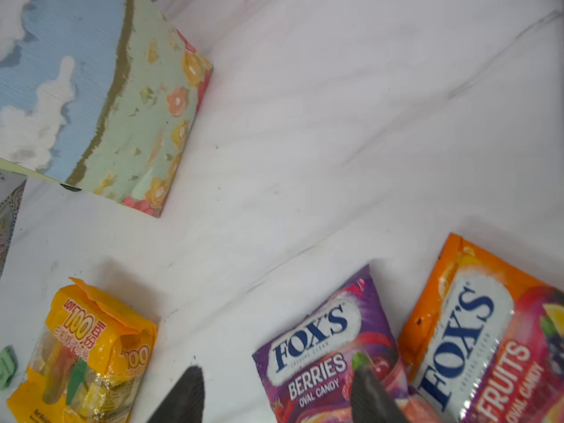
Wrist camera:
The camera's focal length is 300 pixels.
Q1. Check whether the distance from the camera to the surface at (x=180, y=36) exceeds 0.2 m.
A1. Yes

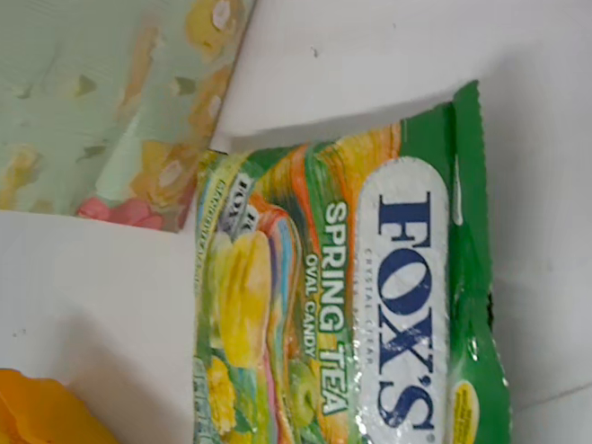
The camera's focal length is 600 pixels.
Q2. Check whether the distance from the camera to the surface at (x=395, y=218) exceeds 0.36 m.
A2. No

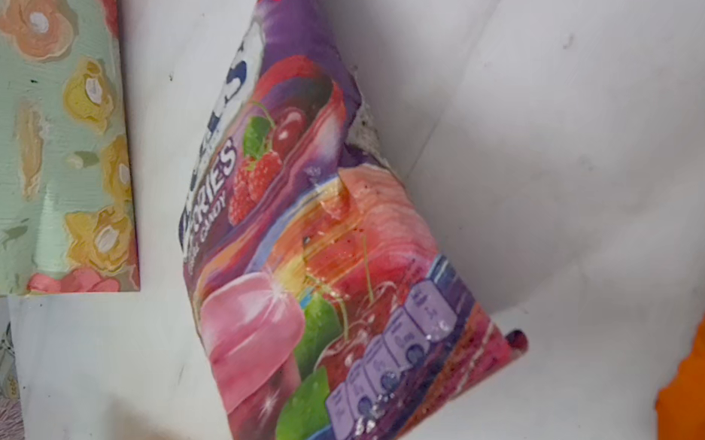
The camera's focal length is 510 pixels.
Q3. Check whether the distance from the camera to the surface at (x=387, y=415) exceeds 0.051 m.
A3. Yes

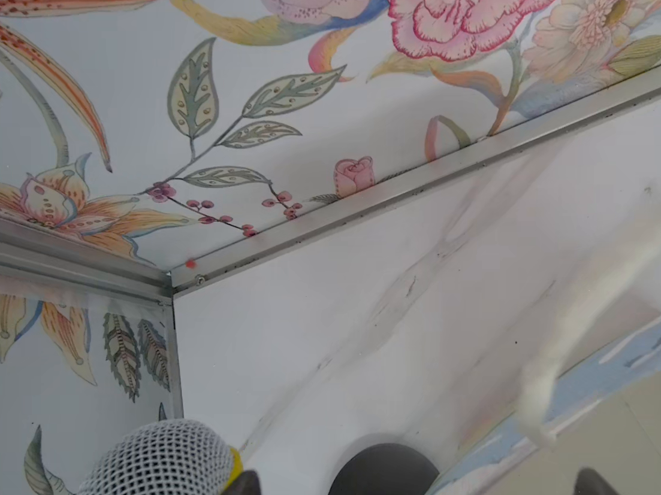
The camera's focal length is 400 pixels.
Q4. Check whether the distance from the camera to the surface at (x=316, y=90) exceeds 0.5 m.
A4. No

